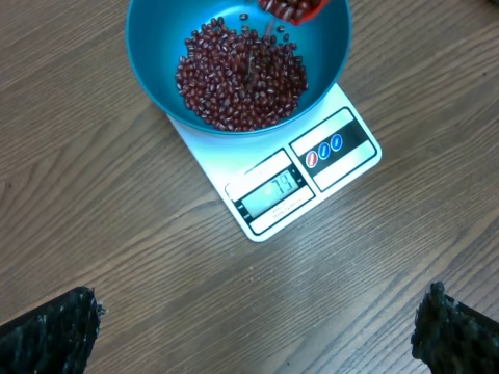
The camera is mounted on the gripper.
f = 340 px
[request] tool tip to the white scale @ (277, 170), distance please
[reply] Distance is 23 cm.
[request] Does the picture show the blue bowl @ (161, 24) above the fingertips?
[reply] Yes.
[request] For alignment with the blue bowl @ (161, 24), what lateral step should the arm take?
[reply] 9 cm left or so.
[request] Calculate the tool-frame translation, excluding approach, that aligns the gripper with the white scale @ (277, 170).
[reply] Move the gripper 1 cm right and 5 cm down.
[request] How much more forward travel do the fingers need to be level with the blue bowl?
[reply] 24 cm in the pointing direction.
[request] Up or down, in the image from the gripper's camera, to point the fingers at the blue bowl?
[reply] Looks like up.
